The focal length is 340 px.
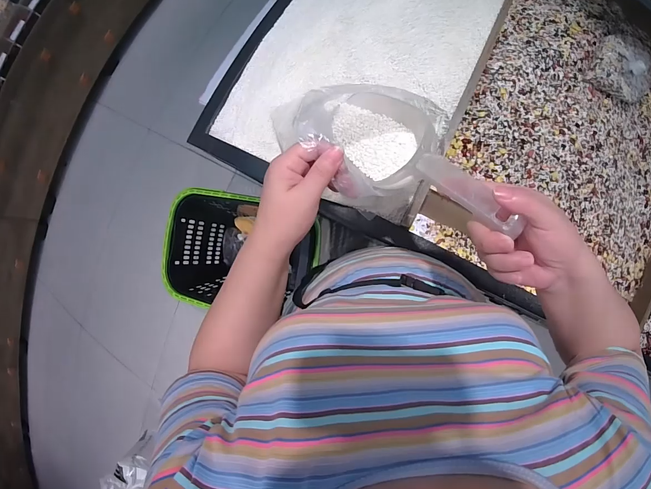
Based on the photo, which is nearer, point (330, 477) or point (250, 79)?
point (330, 477)

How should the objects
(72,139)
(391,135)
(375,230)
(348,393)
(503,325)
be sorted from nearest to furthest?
(348,393) < (503,325) < (391,135) < (375,230) < (72,139)

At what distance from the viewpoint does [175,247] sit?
108.9 cm

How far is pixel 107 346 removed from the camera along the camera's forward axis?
153.8 centimetres

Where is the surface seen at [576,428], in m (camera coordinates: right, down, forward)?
(0.165, 0.129, 0.160)

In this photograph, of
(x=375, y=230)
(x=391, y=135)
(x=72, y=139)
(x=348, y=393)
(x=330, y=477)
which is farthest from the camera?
(x=72, y=139)

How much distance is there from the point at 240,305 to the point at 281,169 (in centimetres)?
13.6

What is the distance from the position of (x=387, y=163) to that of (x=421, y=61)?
10.21 inches

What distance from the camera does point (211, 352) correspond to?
34.7cm

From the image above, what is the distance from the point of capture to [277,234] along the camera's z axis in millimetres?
303

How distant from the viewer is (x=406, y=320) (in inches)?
10.66

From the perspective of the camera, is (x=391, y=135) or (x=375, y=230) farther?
(x=375, y=230)

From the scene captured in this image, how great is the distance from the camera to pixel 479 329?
0.840ft

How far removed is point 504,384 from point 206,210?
114.7cm

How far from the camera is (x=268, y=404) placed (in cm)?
22.4

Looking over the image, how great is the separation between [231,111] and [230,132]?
1.61 inches

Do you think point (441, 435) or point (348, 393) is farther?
point (348, 393)

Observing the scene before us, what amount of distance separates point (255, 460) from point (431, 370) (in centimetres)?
13.9

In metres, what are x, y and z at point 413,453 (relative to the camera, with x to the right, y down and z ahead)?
(0.048, 0.123, 0.169)

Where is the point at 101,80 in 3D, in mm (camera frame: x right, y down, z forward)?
(-1247, -855, 1405)

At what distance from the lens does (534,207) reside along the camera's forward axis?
217 millimetres

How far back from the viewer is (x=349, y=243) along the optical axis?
1.322 metres

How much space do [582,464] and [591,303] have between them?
0.165 metres
